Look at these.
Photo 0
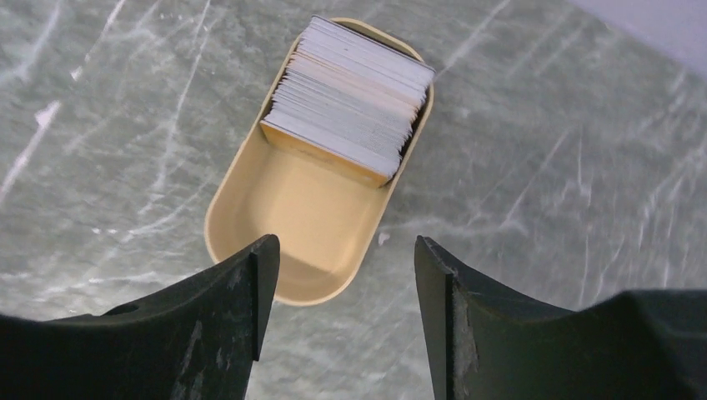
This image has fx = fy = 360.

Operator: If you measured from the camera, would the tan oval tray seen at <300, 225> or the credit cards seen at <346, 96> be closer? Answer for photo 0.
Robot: The credit cards.
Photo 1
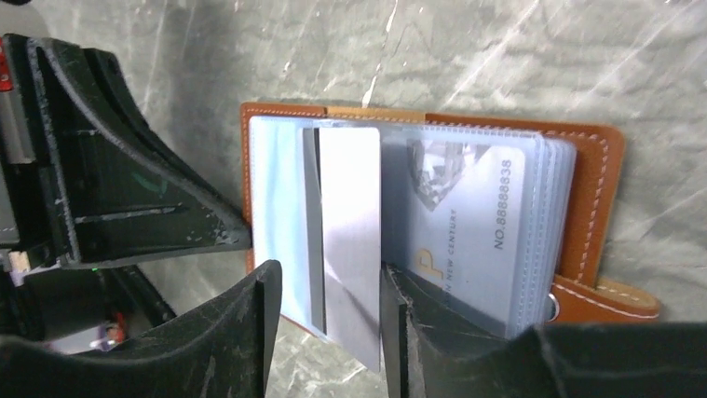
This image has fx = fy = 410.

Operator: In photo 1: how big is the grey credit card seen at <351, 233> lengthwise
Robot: 8.8 cm.
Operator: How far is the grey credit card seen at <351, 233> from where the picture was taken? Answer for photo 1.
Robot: 15.0 cm.
